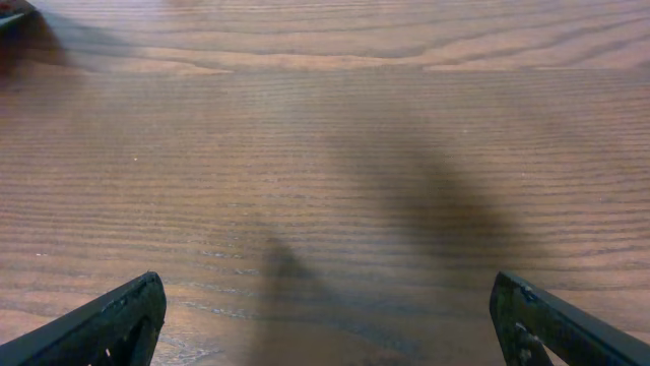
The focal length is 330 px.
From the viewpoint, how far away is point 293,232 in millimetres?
173

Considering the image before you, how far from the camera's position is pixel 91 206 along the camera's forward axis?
0.613 ft

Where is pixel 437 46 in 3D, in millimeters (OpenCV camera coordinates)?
(87, -102, 247)

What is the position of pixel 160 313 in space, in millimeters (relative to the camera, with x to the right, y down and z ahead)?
(-47, 38, 95)

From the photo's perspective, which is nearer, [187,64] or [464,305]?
[464,305]

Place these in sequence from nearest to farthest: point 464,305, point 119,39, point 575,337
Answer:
point 575,337 → point 464,305 → point 119,39

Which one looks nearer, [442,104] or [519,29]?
[442,104]

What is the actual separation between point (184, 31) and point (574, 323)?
1.007 ft

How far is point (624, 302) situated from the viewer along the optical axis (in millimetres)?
147

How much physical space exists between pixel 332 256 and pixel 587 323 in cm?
11.1

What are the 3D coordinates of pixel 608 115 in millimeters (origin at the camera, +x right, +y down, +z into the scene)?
(179, -41, 204)

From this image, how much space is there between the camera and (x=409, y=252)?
0.16 meters

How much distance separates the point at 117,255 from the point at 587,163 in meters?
0.26

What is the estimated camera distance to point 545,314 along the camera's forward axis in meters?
0.07

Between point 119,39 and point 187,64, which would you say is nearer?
point 187,64

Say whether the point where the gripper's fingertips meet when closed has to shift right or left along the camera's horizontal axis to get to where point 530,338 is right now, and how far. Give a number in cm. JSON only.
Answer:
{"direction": "right", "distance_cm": 5.2}

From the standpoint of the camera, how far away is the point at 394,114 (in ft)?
0.70

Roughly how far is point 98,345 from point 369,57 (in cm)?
23.1

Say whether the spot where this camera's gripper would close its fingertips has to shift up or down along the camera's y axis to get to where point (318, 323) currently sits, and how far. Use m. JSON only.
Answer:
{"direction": "down", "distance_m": 0.029}

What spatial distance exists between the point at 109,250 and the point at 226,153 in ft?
0.27

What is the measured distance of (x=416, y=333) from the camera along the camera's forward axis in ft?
0.47

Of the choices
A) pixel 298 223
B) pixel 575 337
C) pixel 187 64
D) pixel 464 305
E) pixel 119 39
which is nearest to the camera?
pixel 575 337

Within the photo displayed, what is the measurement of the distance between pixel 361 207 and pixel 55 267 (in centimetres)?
16.2

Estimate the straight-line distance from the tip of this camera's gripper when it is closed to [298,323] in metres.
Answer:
0.06

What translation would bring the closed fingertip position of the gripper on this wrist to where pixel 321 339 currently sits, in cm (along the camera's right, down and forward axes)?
(0.0, 3.5, 5.0)

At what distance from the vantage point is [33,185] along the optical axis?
19.7 centimetres

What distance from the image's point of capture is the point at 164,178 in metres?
0.20
